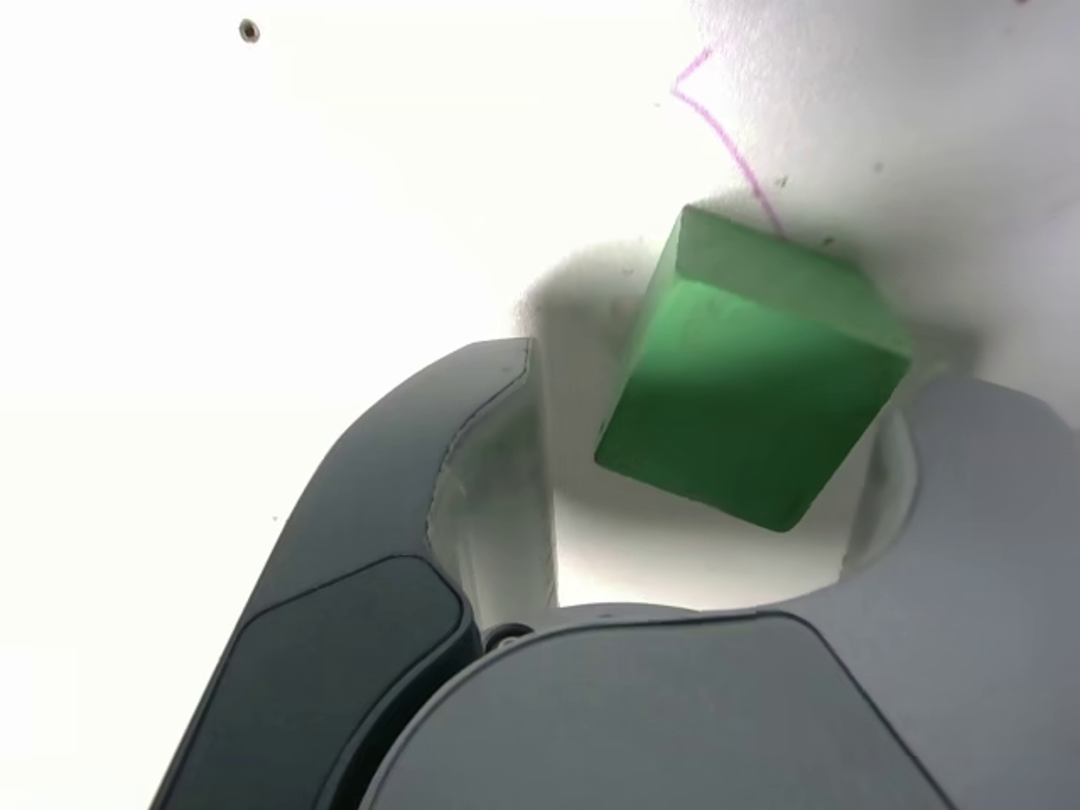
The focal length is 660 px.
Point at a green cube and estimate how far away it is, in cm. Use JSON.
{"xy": [766, 355], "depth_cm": 10.6}
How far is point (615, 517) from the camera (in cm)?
18.0
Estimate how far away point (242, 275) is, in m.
0.167
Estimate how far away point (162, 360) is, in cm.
18.8
